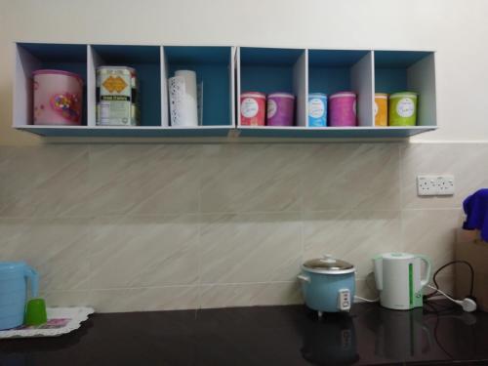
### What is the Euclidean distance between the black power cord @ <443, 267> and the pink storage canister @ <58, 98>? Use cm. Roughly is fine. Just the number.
175

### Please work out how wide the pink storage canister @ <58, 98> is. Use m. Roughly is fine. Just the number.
0.20

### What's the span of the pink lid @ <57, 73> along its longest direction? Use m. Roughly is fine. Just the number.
0.19

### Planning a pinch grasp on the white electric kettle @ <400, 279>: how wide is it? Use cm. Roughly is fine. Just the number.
22

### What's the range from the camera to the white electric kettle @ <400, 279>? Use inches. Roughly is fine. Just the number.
87

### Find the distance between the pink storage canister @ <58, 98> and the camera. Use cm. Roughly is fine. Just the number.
199

